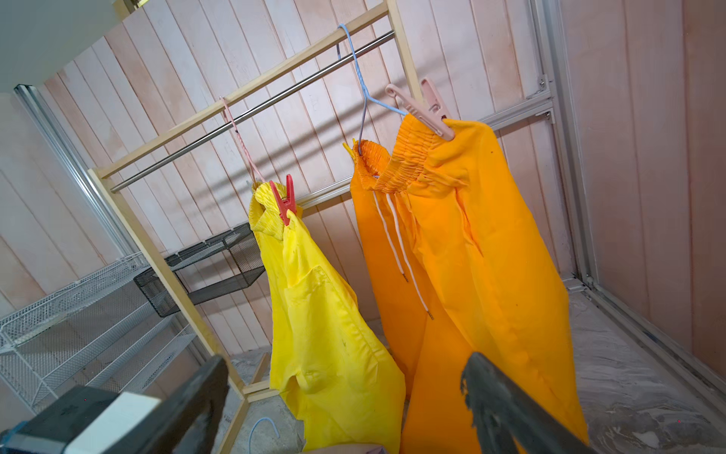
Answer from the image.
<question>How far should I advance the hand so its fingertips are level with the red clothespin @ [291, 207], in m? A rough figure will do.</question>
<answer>Approx. 0.20 m.</answer>
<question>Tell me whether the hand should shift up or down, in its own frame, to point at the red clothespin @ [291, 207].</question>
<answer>Down.</answer>
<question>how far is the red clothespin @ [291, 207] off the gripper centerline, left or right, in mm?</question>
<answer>67 mm left.</answer>
